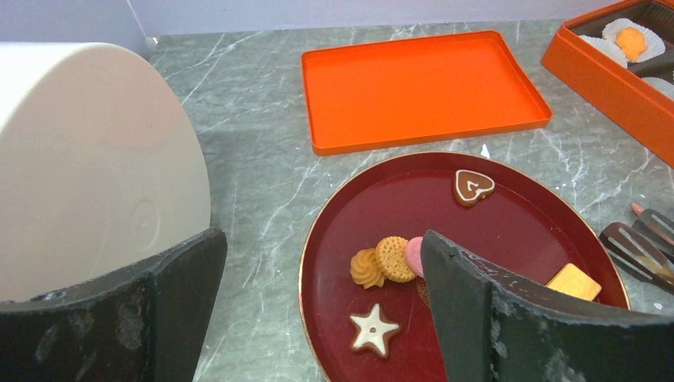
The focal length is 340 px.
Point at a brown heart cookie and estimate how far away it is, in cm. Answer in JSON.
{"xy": [474, 185], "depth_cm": 39.3}
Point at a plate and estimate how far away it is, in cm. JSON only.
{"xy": [520, 228], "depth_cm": 37.4}
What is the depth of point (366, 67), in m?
0.531
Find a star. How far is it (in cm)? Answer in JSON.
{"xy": [375, 329], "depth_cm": 31.2}
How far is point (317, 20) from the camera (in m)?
0.588
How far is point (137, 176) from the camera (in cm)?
23.8
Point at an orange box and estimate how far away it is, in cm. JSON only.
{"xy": [607, 83], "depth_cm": 44.1}
